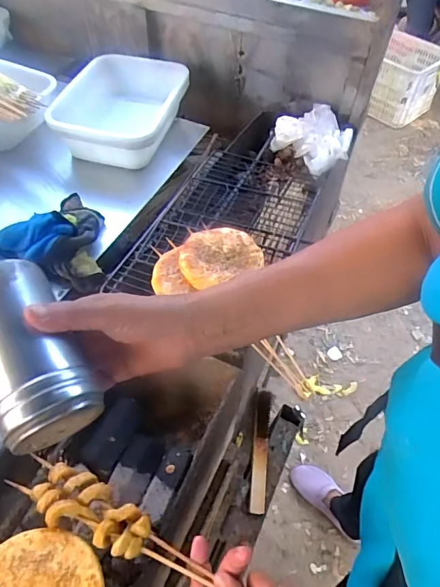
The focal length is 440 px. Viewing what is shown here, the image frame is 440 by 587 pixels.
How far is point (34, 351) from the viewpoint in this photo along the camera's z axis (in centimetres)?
29.0

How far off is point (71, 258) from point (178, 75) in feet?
1.476

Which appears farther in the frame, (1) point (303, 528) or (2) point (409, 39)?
(2) point (409, 39)

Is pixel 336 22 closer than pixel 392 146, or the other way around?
pixel 336 22

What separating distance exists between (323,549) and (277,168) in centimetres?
95.9

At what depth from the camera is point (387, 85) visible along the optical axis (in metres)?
2.080

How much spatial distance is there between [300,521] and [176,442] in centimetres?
80.0

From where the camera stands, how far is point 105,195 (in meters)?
0.891

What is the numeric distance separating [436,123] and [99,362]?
98.81 inches

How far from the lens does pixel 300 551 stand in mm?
1127

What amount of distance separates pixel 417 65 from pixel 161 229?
7.135 ft

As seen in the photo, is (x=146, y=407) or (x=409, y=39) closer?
(x=146, y=407)

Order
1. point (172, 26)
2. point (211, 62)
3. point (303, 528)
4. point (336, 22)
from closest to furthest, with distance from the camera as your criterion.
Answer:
1. point (336, 22)
2. point (172, 26)
3. point (211, 62)
4. point (303, 528)

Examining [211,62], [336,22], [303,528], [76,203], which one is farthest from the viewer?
[303,528]

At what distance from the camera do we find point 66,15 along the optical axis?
33.66 inches

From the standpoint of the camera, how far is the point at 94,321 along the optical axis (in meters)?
0.309

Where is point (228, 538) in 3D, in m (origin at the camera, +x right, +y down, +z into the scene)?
(0.013, 0.363, 0.648)

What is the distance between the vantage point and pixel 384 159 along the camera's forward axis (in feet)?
6.889

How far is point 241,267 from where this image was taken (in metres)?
0.570

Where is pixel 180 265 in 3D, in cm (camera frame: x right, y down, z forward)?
(-5.1, -3.6, 56.9)

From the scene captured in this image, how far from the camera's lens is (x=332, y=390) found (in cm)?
140.2

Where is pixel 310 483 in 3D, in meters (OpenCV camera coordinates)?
(0.250, 0.525, 1.215)

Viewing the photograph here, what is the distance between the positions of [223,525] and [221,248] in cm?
41.4
